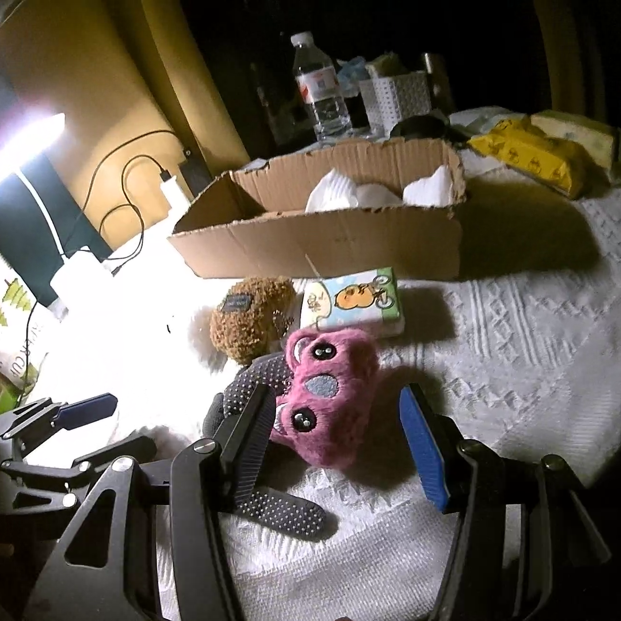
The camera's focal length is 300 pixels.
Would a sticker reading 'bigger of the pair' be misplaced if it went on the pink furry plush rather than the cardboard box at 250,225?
Yes.
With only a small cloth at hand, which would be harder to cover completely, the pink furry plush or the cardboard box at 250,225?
The cardboard box.
